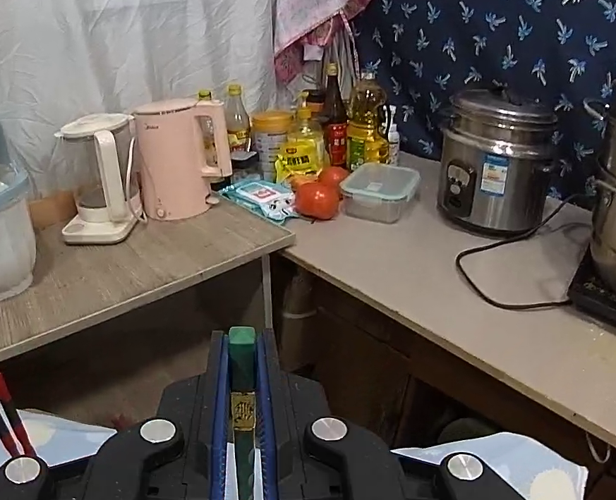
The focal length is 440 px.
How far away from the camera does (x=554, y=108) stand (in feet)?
2.924

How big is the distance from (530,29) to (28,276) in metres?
1.174

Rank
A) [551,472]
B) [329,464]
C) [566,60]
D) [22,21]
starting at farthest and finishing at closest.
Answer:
[566,60] → [22,21] → [551,472] → [329,464]

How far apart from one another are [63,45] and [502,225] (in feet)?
3.145

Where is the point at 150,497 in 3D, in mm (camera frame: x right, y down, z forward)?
(-25, 43, 63)

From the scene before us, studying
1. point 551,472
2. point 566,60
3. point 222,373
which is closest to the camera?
point 222,373

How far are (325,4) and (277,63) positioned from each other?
0.738ft

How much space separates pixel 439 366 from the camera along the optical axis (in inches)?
28.91

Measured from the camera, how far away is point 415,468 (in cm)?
7.6

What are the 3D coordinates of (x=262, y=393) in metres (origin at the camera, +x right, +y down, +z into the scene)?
(-0.010, 0.032, 0.094)

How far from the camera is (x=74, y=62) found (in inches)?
29.40

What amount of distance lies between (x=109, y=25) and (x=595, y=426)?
44.34 inches

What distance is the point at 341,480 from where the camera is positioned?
0.071 meters

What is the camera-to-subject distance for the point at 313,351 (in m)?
1.095

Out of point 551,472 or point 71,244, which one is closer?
point 551,472

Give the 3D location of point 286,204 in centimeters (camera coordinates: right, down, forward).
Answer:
(-4.4, -9.7, 92.8)

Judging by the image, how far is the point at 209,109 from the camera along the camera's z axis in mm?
800

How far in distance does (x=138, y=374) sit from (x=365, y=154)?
0.765 metres

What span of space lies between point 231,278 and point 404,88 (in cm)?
76.3

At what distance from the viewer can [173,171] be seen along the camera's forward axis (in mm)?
824

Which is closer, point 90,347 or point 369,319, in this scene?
point 369,319

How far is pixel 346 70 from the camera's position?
1.119 metres

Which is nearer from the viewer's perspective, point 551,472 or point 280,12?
point 551,472
